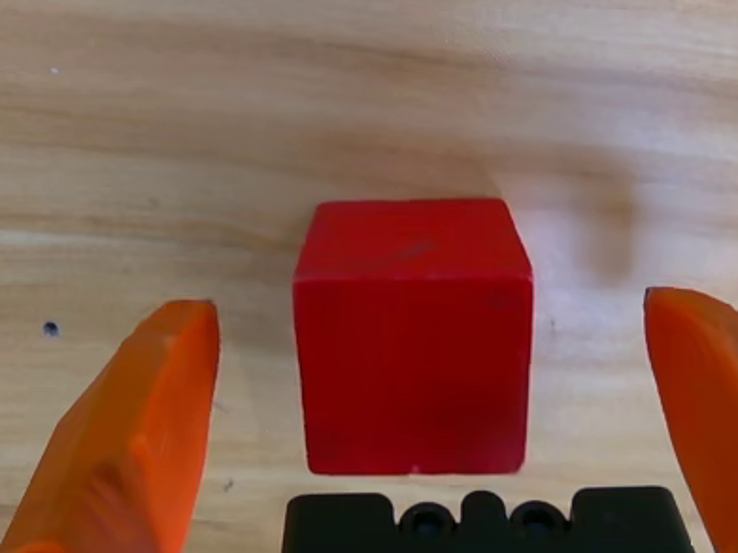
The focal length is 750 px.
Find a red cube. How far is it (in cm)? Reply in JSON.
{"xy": [412, 291], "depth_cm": 12.1}
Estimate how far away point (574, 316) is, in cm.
16.8
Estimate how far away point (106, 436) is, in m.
0.097
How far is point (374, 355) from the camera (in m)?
0.126
